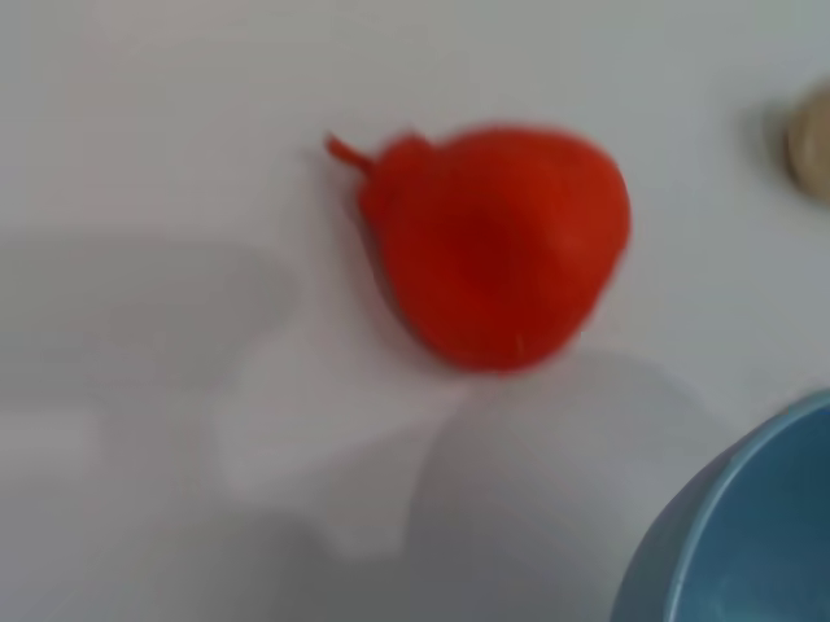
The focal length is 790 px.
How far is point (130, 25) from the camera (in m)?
0.276
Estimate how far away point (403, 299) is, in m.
0.254
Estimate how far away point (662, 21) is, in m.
0.376
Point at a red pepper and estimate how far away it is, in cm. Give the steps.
Location: (499, 226)
Edges: (381, 256), (627, 240)
Apparent size = √((627 − 381)² + (256 − 240)²) = 247 px
Real size ≈ 7.8 cm
Depth = focal length × real size / apparent size = 790 × 7.8 / 247 = 24.9 cm
